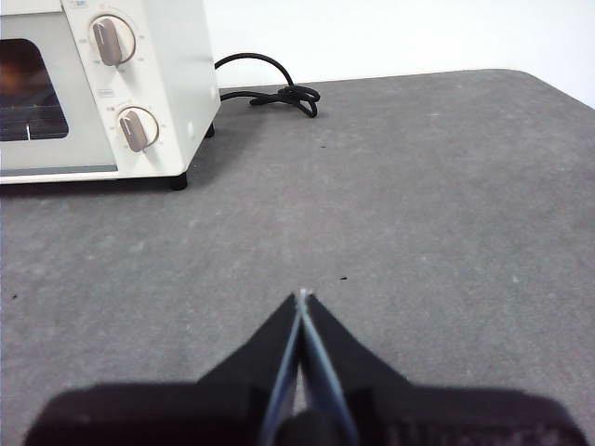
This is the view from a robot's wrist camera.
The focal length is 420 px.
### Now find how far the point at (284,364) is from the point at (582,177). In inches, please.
17.4 in

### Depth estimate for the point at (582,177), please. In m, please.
0.422 m

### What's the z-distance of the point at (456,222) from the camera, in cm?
36.9 cm

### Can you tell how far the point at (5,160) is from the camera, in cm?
40.3 cm

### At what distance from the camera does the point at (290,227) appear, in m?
0.375 m

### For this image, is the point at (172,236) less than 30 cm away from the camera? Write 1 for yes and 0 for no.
0

